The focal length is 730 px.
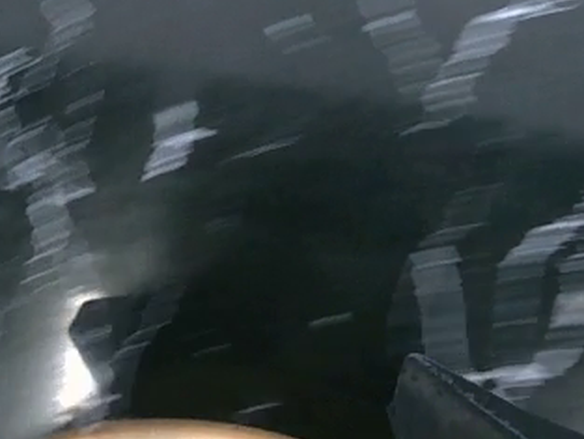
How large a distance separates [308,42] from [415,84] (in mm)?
25

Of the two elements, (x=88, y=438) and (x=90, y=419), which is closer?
(x=88, y=438)

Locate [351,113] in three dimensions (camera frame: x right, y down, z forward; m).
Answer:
(0.012, -0.023, 0.165)

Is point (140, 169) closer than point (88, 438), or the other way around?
point (88, 438)

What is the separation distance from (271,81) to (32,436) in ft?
0.341

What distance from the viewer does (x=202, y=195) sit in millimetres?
168

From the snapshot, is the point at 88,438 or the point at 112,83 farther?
the point at 112,83

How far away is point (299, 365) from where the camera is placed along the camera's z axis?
16.7 cm

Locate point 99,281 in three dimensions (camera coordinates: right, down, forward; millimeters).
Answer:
(-46, 15, 171)

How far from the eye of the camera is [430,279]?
0.538ft

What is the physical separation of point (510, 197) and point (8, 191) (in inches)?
4.54

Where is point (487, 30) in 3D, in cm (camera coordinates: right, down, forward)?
(4.0, -3.9, 16.2)

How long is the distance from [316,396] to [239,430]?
25 mm

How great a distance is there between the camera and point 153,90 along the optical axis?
169 millimetres

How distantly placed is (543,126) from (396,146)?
0.030m

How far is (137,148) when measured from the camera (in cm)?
16.9

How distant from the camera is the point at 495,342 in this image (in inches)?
6.41

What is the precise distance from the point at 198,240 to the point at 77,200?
31 millimetres

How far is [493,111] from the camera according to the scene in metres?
0.162

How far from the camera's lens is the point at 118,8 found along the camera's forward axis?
0.556ft

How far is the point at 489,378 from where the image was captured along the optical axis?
0.163 metres
